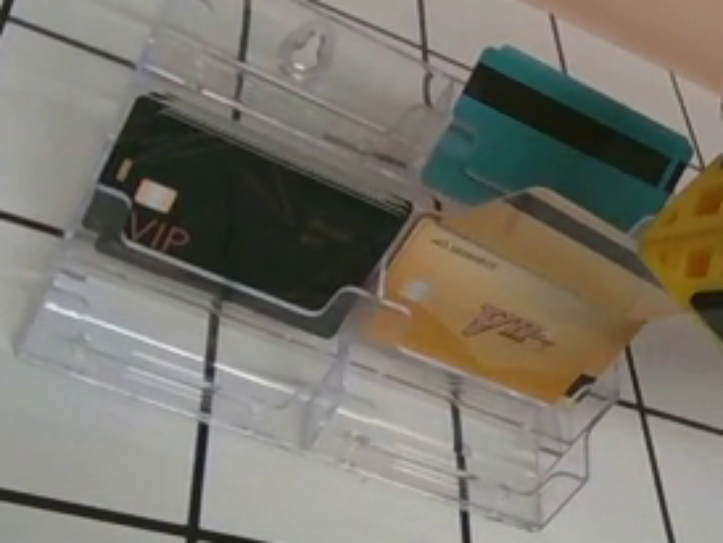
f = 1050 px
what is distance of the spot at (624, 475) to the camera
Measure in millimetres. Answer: 428 mm
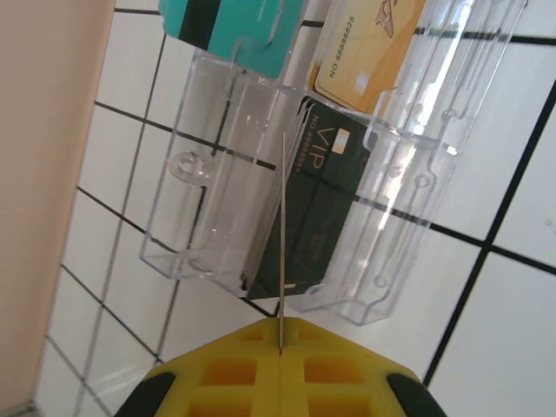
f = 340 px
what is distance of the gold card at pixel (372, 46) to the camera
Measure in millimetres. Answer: 157 mm
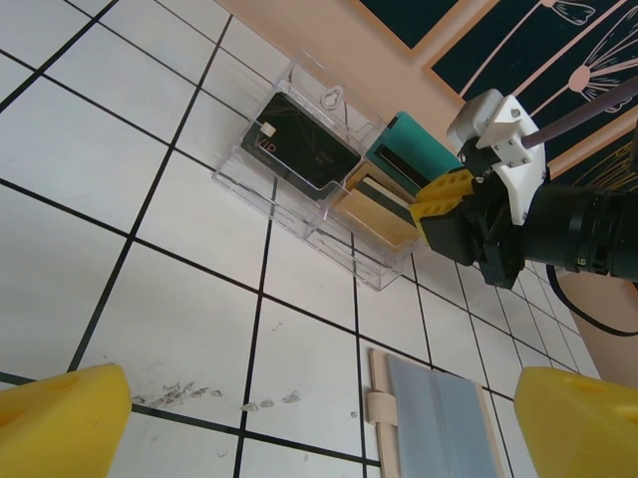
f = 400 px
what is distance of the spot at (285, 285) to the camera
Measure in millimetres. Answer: 320 mm
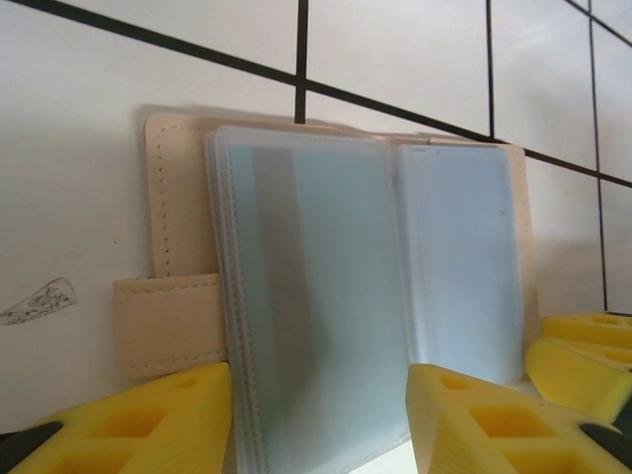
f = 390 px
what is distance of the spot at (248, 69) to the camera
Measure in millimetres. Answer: 118 mm
